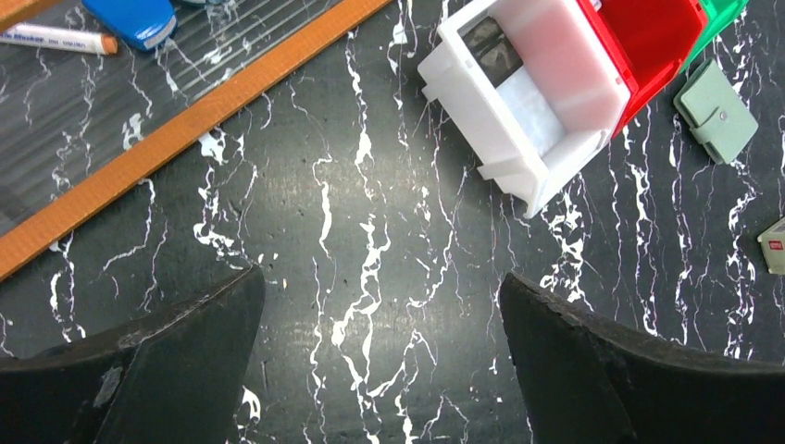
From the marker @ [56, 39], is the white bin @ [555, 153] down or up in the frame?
down
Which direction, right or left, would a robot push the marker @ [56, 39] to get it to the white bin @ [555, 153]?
right
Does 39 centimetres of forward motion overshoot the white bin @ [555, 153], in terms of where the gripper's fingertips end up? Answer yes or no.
yes
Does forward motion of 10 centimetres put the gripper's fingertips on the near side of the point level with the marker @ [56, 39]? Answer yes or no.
yes
